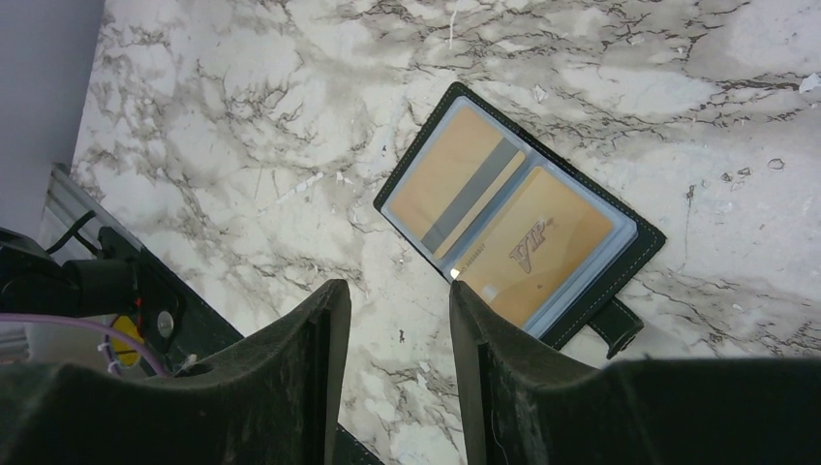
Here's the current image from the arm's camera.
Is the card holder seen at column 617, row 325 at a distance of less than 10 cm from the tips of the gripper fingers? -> no
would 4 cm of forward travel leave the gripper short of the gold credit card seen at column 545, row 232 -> yes
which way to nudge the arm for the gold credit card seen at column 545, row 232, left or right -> From what I can see, right.
